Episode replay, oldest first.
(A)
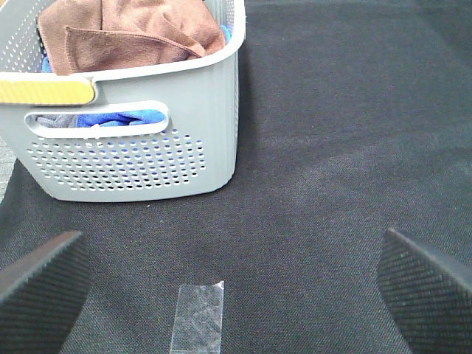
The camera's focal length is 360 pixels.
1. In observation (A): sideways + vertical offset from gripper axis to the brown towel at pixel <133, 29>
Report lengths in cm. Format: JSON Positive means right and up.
{"right_cm": -12.6, "up_cm": 6.3}
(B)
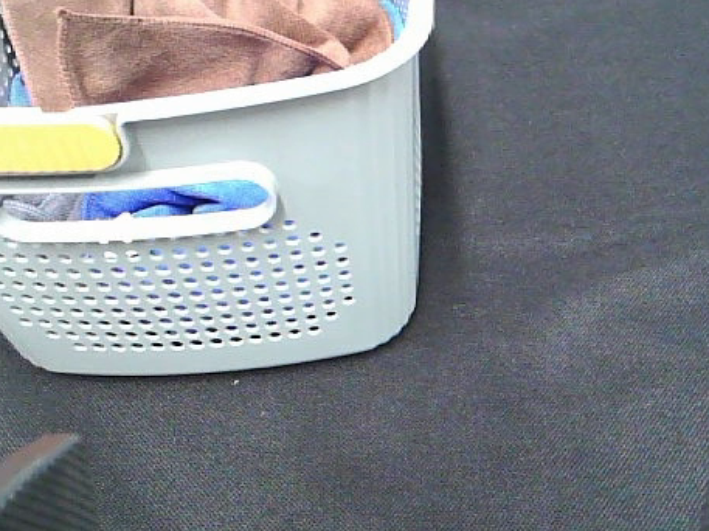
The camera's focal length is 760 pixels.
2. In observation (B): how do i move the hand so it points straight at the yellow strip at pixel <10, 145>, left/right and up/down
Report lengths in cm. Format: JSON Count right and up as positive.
{"right_cm": -14.0, "up_cm": 2.0}
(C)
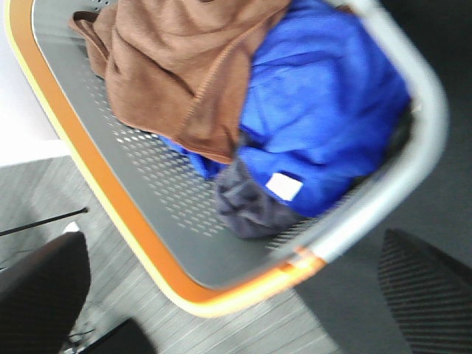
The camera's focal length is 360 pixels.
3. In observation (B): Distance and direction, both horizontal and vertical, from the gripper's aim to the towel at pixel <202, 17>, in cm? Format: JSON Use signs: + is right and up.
{"right_cm": -11.7, "up_cm": 5.8}
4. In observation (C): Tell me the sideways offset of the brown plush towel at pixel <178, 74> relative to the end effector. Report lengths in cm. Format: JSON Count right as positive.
{"right_cm": -5.6}
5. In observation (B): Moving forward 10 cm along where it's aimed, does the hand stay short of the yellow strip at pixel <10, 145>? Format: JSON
{"answer": true}
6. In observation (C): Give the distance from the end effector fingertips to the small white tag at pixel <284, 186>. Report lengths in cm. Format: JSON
{"answer_cm": 24.4}
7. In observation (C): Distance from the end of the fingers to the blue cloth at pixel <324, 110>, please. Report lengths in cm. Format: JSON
{"answer_cm": 22.3}
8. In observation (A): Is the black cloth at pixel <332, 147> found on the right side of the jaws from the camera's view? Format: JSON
{"answer": true}
